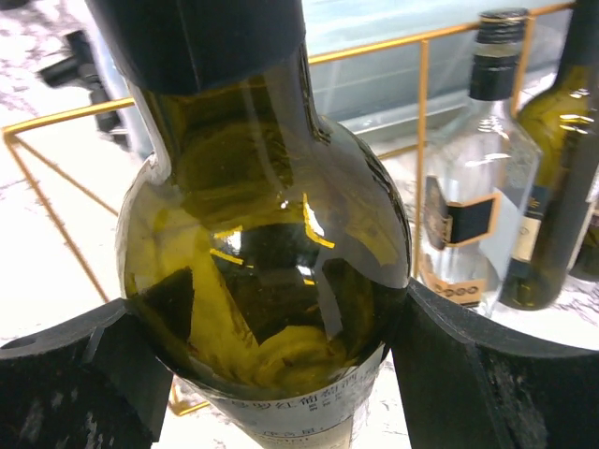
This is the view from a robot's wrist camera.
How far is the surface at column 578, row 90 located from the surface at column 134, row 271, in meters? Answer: 0.321
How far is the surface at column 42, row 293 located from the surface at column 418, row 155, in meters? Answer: 0.382
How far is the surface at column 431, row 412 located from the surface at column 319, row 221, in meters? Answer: 0.055
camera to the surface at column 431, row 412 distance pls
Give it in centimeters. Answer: 8.8
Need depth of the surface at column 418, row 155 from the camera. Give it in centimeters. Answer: 27.6
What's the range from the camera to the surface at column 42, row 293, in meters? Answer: 0.367
